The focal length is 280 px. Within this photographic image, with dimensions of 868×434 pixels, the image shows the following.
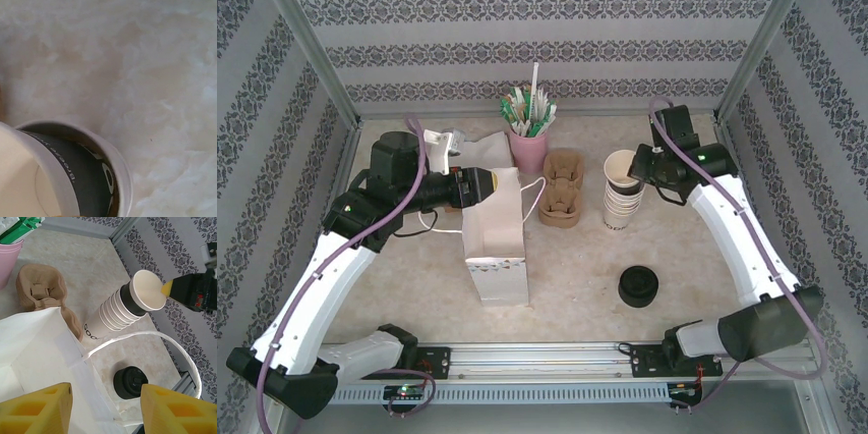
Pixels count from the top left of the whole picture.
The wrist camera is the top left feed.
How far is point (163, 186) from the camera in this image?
1.072 feet

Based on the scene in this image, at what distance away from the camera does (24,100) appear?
364 millimetres

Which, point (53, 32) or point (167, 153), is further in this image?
point (53, 32)

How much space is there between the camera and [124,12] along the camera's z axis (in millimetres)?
376

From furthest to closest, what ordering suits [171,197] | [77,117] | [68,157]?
[77,117] > [171,197] > [68,157]

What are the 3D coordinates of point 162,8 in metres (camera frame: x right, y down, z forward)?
(0.066, -0.126, 0.372)

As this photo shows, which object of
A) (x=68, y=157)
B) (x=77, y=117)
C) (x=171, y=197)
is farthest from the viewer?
(x=77, y=117)

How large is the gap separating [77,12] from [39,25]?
0.055 meters

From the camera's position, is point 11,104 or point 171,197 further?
point 11,104

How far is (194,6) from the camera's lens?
1.207 ft

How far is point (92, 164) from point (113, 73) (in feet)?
0.702

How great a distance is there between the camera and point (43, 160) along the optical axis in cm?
9.2

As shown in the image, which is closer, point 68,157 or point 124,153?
point 68,157

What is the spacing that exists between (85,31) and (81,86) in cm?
7.5

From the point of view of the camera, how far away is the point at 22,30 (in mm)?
386

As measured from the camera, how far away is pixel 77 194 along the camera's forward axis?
0.346 ft

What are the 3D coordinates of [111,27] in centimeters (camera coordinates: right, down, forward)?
(0.3, -10.6, 37.4)

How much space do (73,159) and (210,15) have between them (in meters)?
0.305

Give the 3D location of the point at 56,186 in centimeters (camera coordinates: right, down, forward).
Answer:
(-1.7, 2.6, 8.9)

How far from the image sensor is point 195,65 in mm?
353

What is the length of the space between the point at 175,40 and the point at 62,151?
0.277 m

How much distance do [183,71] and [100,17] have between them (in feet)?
0.422

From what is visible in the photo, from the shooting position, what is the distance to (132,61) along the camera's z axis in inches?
14.22
